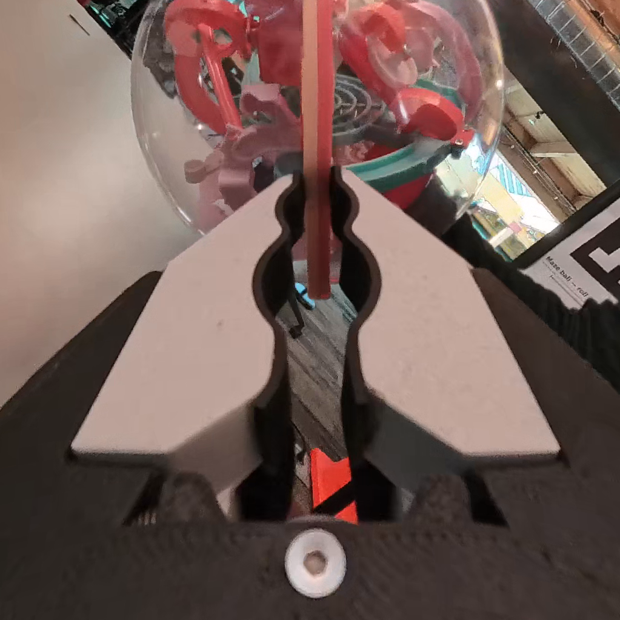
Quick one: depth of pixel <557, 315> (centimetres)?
45.2 centimetres

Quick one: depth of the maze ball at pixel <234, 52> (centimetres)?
14.6 centimetres

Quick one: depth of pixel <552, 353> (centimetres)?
7.9 centimetres

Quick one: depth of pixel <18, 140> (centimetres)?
33.4 centimetres

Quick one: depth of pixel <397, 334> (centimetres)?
8.2 centimetres

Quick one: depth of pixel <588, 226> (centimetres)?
74.1 centimetres

